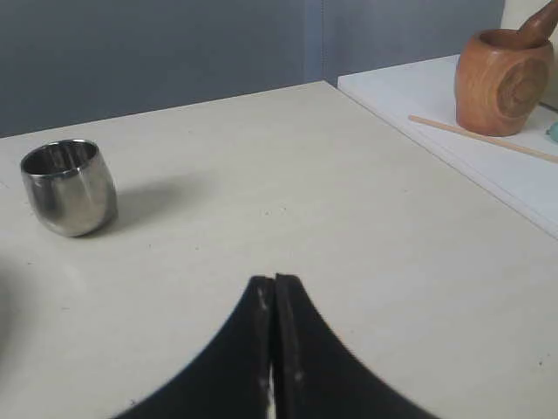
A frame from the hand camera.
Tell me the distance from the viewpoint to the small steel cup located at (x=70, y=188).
0.382m

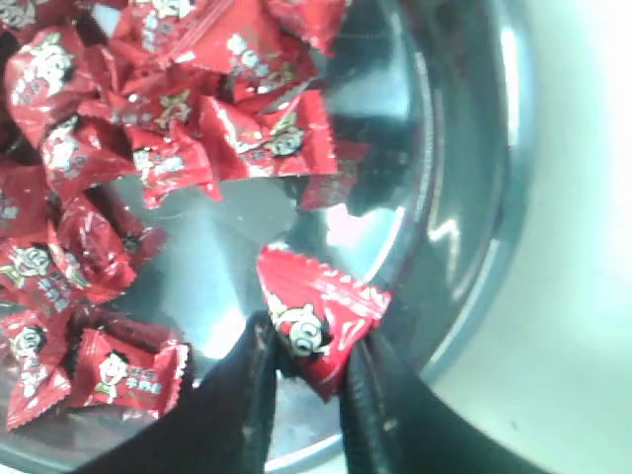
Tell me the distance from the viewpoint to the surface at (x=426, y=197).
0.167m

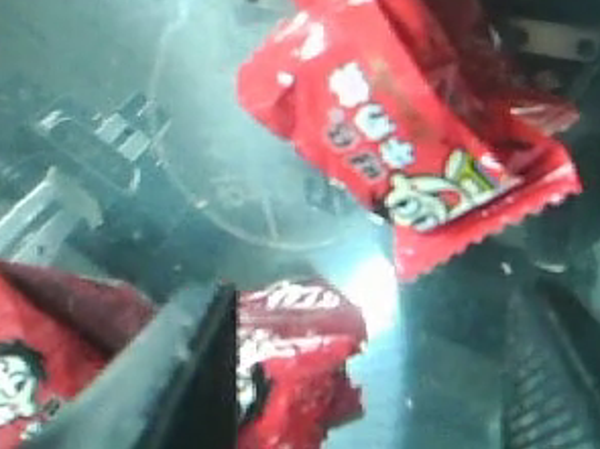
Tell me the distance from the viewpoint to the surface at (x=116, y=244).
0.156m

